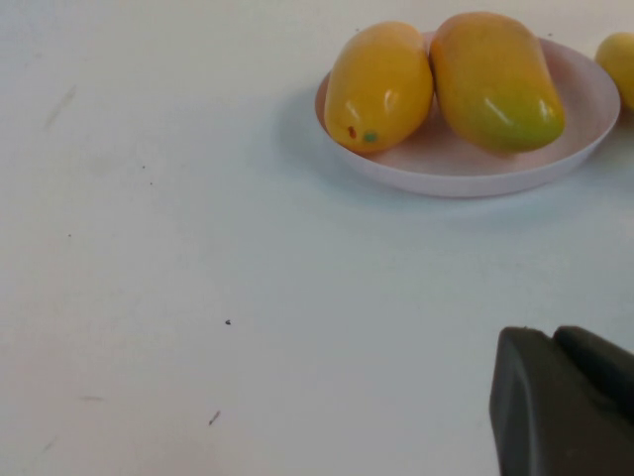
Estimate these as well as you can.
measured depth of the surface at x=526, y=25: 49.5 cm
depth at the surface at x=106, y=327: 28.8 cm
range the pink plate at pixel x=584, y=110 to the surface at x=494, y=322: 18.4 cm
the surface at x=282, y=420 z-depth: 24.1 cm
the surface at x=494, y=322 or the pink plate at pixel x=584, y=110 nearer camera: The surface at x=494, y=322
